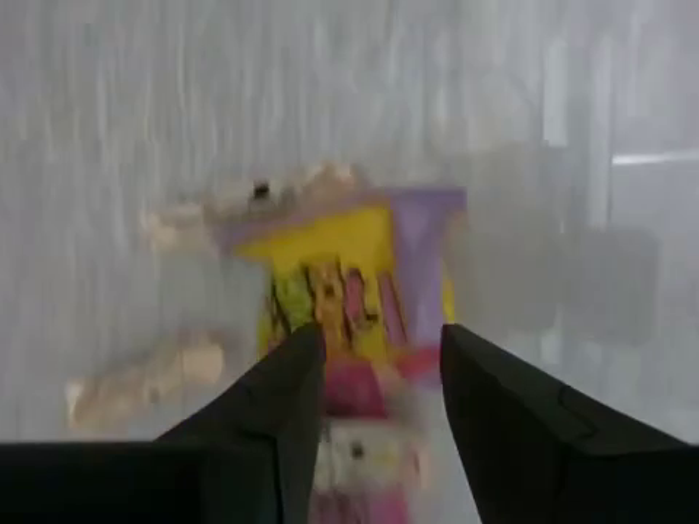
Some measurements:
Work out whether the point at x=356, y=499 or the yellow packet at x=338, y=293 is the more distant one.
The point at x=356, y=499 lies farther out.
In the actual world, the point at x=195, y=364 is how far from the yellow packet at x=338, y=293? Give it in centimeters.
Roughly 6.5 centimeters.
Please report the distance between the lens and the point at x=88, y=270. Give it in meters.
Looks like 0.202 meters.
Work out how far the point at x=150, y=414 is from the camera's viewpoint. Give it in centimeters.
Depth: 20.4 centimeters.
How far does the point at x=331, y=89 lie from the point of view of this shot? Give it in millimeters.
167 millimeters or so.
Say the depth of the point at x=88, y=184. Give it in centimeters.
Estimated at 19.7 centimeters.
